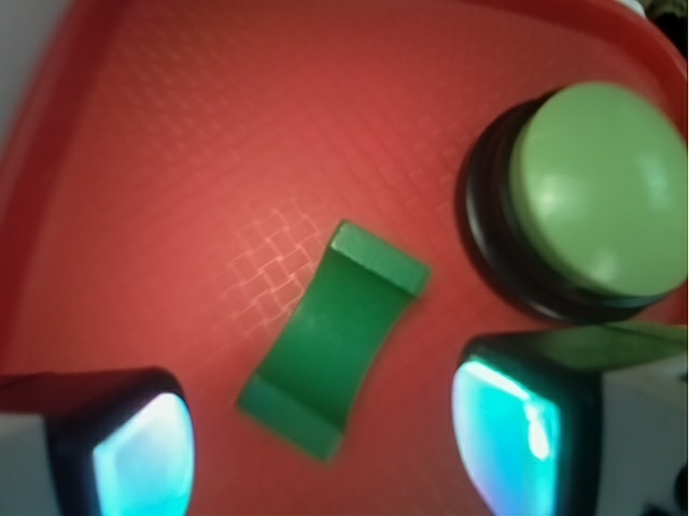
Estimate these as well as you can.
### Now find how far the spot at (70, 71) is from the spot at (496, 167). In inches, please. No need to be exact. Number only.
7

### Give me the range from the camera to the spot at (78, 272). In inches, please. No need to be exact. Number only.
5

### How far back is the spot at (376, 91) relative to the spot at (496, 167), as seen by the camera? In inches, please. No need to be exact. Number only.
1

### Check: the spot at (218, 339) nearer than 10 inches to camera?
Yes.

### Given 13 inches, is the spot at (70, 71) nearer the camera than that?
Yes.

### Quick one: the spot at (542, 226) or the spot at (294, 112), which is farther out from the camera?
spot at (294, 112)

